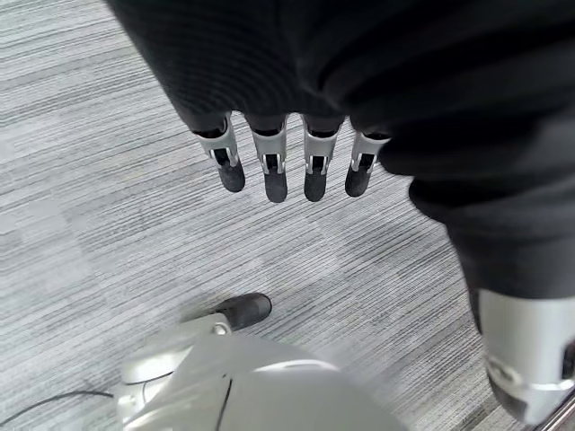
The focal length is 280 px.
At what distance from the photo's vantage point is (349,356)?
53.5cm

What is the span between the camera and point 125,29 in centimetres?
6.4

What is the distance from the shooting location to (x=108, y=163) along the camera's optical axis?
1.674 feet

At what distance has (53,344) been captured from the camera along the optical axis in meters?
0.450

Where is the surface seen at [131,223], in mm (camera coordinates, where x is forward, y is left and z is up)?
(501, 288, 15)

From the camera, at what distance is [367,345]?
0.545 metres

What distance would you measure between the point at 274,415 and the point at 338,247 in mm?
486

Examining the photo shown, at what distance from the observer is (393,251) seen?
1.942ft

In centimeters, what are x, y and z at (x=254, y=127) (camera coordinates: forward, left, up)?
(12.1, 1.7, 4.5)

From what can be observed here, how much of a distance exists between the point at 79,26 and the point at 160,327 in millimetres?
601

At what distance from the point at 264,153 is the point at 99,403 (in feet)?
1.729

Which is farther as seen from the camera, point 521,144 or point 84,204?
point 84,204

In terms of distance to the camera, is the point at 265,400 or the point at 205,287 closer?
the point at 265,400

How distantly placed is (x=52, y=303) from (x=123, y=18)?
55.8 centimetres

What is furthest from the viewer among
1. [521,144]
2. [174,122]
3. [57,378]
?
[174,122]

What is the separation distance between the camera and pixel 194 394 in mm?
123

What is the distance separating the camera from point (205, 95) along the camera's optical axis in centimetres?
8.0

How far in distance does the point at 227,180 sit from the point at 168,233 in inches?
15.54

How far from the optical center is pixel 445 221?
2.73 inches

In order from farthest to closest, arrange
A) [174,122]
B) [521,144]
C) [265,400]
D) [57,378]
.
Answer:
[174,122], [57,378], [265,400], [521,144]

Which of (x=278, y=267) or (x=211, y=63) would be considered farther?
(x=278, y=267)

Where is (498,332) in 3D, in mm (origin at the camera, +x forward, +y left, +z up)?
(77, -56, -28)

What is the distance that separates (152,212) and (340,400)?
19.72 inches
